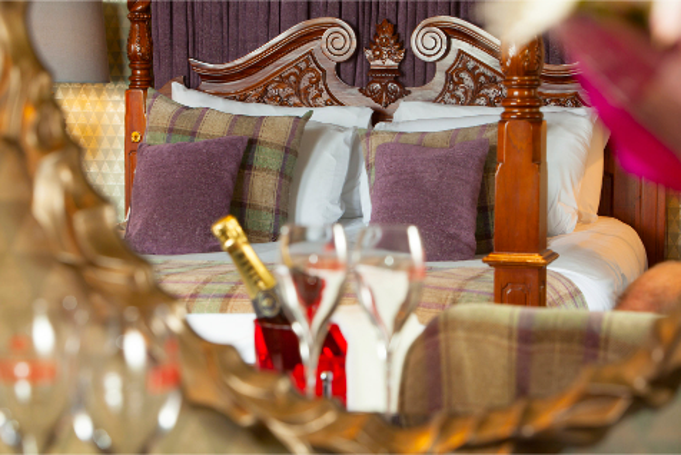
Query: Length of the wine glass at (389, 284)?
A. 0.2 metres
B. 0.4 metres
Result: A
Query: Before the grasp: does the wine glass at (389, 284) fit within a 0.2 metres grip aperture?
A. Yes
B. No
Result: A
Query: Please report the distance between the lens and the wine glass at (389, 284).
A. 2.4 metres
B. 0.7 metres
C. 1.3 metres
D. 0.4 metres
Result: C
